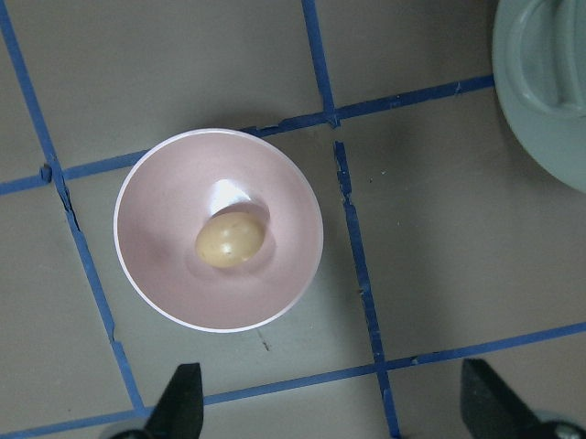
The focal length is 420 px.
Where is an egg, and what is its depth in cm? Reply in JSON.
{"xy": [231, 238], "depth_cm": 33.0}
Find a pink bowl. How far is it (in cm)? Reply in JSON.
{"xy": [202, 174], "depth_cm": 30.7}
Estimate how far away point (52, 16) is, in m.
0.306
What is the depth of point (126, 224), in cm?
28.3
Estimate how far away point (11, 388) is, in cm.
37.4
